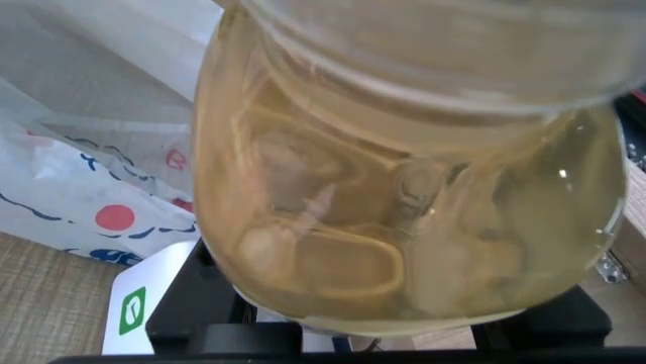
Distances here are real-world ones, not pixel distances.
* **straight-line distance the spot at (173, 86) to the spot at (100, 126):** 8.2 cm
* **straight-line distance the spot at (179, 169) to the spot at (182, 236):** 11.1 cm
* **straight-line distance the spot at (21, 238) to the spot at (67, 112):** 8.9 cm
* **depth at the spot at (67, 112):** 21.1 cm
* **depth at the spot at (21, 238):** 16.2 cm
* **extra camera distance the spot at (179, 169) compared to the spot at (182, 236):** 9.5 cm
